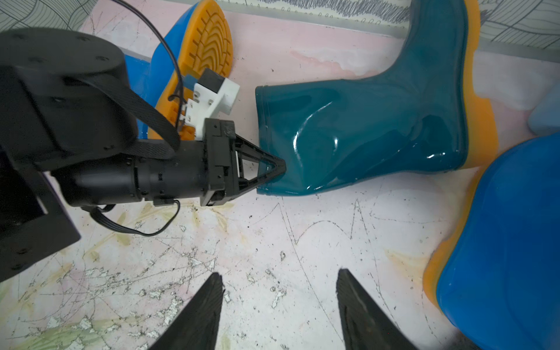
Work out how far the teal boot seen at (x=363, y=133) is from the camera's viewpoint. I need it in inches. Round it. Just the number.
9
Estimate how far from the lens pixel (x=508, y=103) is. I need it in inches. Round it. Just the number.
11
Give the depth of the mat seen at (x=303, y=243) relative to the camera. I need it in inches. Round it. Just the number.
10
